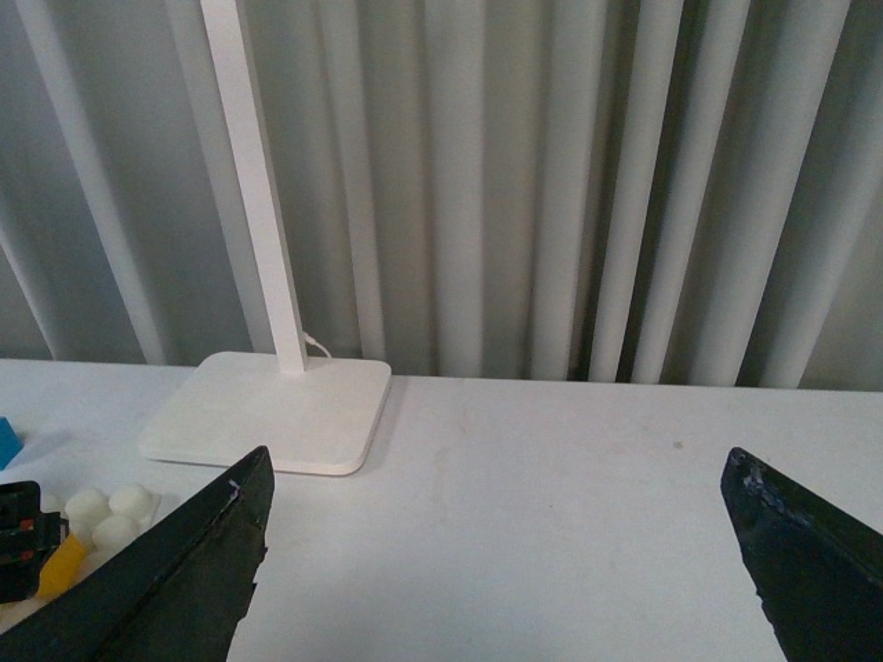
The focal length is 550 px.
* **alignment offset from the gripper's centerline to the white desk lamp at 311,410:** left by 134 millimeters, down by 251 millimeters
